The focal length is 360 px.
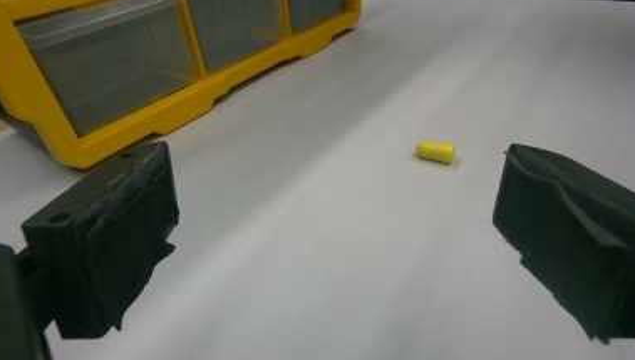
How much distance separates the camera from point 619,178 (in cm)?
21.9

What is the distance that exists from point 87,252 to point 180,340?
0.109 m

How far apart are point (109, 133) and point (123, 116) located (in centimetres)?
2.0

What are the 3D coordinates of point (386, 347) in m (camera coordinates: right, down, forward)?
(0.028, 0.068, 0.150)

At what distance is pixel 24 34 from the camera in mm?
207

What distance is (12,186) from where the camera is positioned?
0.854 ft

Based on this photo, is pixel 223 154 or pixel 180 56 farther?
pixel 180 56

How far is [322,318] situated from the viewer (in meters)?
0.162

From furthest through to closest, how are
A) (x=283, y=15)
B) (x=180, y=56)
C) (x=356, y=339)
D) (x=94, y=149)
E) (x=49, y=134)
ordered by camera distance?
(x=283, y=15) > (x=180, y=56) > (x=94, y=149) > (x=49, y=134) > (x=356, y=339)

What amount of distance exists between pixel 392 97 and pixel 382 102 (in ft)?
0.043

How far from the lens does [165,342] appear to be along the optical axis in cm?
15.8

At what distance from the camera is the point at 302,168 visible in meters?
0.251

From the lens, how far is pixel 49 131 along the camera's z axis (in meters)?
0.233

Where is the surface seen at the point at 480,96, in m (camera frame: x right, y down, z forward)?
(0.140, -0.072, 0.313)

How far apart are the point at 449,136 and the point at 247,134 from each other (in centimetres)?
15.6

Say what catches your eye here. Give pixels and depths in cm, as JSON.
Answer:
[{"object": "organizer", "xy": [124, 74], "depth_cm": 26.8}]

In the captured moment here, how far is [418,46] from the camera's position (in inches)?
16.59
